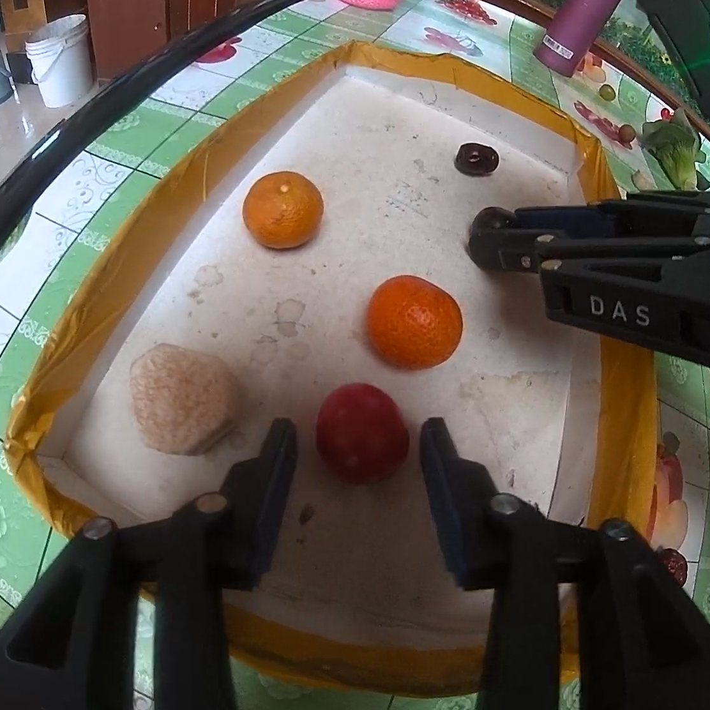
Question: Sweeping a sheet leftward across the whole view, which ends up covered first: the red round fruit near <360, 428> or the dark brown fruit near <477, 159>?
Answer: the dark brown fruit

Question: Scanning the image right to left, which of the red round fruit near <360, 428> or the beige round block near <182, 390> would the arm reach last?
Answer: the beige round block

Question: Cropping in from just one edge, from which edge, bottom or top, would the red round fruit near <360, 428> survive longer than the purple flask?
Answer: top

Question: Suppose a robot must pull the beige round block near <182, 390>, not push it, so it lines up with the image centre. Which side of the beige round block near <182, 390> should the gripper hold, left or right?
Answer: right

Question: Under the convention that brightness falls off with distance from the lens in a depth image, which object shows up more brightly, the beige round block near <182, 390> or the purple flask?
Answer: the beige round block

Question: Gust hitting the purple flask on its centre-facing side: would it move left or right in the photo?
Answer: right

